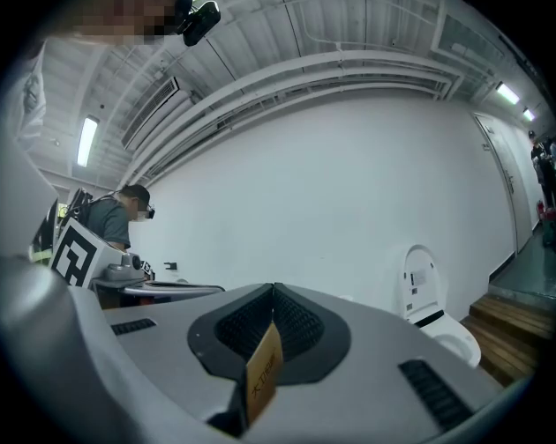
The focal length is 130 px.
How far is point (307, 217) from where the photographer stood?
992 millimetres

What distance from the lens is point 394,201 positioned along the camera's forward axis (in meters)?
0.804

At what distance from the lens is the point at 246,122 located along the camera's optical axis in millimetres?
1206

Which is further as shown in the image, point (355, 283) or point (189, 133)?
point (189, 133)

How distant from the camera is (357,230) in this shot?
871mm

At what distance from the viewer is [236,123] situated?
1.213 meters

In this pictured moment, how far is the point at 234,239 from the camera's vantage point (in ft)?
3.811

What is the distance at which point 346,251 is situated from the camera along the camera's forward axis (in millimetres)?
879

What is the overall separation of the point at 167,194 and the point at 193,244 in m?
1.035

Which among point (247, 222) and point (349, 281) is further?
point (247, 222)

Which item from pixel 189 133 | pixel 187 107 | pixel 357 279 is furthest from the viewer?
pixel 189 133

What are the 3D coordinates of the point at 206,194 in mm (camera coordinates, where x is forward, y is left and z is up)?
(1348, 794, 304)

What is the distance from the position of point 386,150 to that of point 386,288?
108.9 centimetres

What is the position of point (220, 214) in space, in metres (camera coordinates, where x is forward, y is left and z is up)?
(1.247, 0.568, 0.072)

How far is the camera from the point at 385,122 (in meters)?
0.858

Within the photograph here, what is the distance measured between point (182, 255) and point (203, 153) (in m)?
1.301

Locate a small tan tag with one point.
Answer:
(262, 370)

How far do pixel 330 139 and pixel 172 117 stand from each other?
5.417 feet
